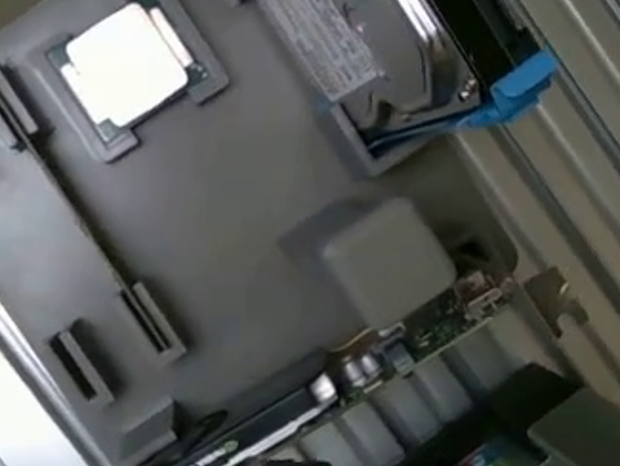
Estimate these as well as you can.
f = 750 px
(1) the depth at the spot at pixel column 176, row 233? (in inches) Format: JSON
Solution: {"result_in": 13.0}
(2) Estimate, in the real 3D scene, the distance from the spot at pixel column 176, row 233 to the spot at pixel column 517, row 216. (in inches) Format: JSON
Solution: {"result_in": 6.3}
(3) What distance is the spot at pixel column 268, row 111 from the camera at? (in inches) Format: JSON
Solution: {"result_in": 13.1}
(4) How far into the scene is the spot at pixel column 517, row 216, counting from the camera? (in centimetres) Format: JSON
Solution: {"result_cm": 36.0}
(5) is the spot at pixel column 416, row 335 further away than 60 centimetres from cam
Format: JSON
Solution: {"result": false}
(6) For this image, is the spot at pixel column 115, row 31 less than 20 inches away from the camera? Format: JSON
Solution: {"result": true}
